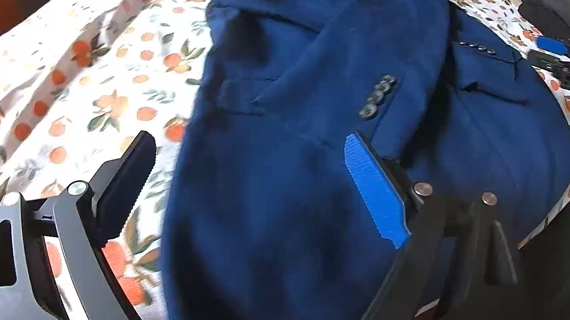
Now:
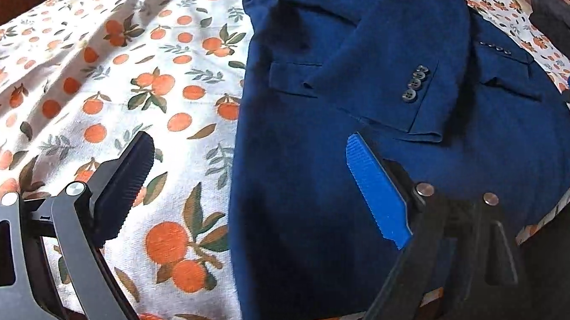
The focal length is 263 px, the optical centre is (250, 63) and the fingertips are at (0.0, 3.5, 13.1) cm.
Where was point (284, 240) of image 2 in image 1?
[216, 262]
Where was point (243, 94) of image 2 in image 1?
[192, 115]
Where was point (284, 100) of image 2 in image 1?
[232, 121]
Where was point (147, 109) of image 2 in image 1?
[104, 130]
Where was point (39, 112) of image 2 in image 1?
[12, 135]
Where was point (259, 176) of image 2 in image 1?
[193, 201]
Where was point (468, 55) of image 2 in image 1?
[443, 60]
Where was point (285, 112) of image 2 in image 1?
[230, 133]
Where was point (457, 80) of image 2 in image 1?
[427, 90]
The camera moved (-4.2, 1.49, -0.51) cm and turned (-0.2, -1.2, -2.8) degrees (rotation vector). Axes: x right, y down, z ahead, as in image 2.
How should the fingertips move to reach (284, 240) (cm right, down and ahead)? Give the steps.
Match in image 1: (216, 262)
Lens distortion: too large to triangulate
Depth by eye ≈ 11.2 cm
Right of the camera ≈ 1.8 cm
Down from the camera ≈ 9.1 cm
Offset = (right, down, depth) − fingertips = (1.8, 9.1, 11.2) − (0.0, 3.5, 13.1) = (1.8, 5.6, -1.9) cm
Between the fingers? no
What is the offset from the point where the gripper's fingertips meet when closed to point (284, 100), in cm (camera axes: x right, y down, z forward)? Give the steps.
Match in image 1: (232, 121)
Lens distortion: small
With the camera's turn undone = (232, 121) rotated by (0.2, 1.2, 2.8) degrees = (235, 119)
Disparity in x = 235 − 284 = -49 px
Pixels from centre = 235 − 250 = -15 px
Depth = (focal length × move right − pixels from centre × move ahead) / disparity = (263 × (-4.2) − (-15) × (-0.51)) / (-49) = (-1104.6 − 7.65) / (-49) = -1112.25 / (-49) = 22.7 cm
Right of the camera = (x − centre x) × depth / focal length = (284 − 250) × 22.7 / 263 = 2.9 cm
Down from the camera = (y − centre y) × depth / focal length = (100 − 63) × 22.7 / 263 = 3.2 cm
Offset = (right, down, depth) − fingertips = (2.9, 3.2, 22.7) − (0.0, 3.5, 13.1) = (2.9, -0.3, 9.6) cm
Between the fingers? no
